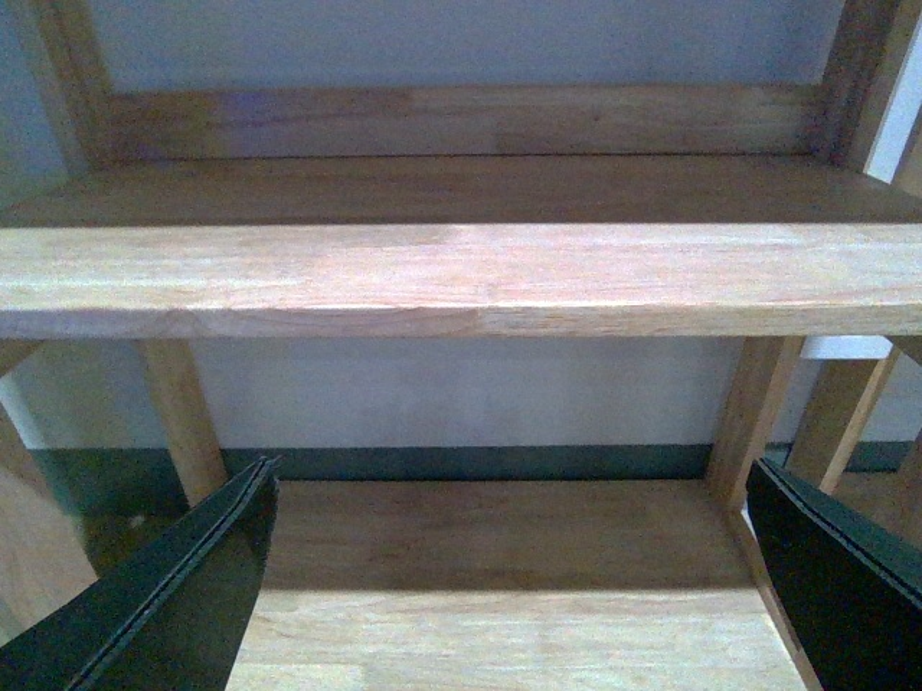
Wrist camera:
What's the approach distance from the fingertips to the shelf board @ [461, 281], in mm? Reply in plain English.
Counting only the direction the gripper points, the shelf board @ [461, 281] is ahead of the jaw tips by 192 mm.
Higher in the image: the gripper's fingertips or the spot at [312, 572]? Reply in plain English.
The gripper's fingertips are higher in the image.
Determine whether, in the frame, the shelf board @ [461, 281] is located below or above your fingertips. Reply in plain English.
In the frame, the shelf board @ [461, 281] is above the fingertips.
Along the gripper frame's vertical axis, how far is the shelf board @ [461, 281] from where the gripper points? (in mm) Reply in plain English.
The TCP, moving up or down in the gripper's frame to center on the shelf board @ [461, 281], needs to go 45 mm down.
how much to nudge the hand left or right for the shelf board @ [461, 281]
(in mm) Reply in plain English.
Centering the tool tip on the shelf board @ [461, 281] calls for a sideways translation of 8 mm left.
